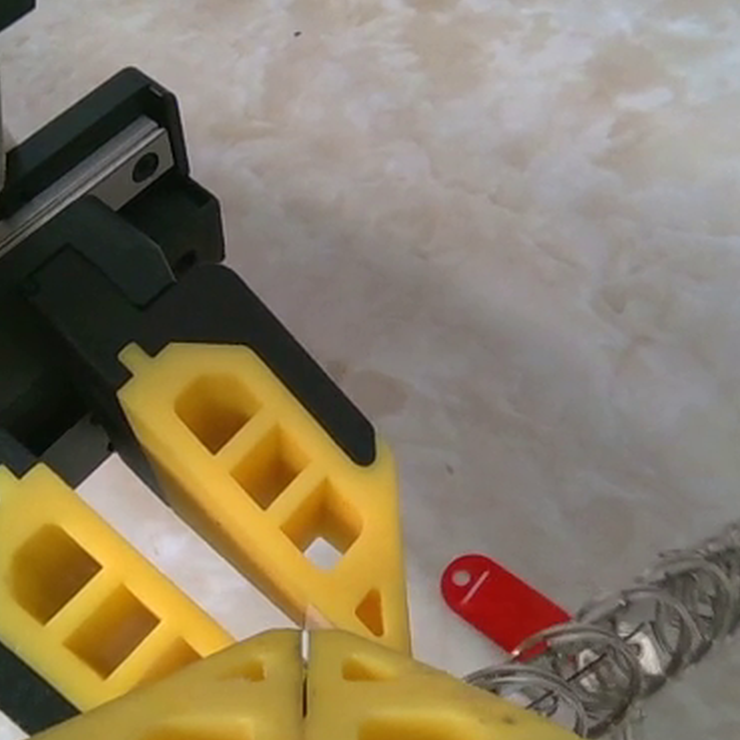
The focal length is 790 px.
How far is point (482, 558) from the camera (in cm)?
27.3
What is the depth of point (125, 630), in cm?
11.1
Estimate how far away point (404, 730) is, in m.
0.07
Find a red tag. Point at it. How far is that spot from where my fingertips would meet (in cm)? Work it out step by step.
Where the fingertips would meet: at (308, 671), depth ~ 9.3 cm
Red tag: at (504, 602), depth ~ 25.9 cm
Forward = object depth - fingertip depth = 25.9 - 9.3 = 16.6 cm
Right of the fingertips ~ 6.5 cm
Down from the fingertips ~ 4.0 cm
Distance = sqrt(forward**2 + right**2 + down**2) = sqrt(16.6**2 + 6.5**2 + 4.0**2) = 18.3 cm
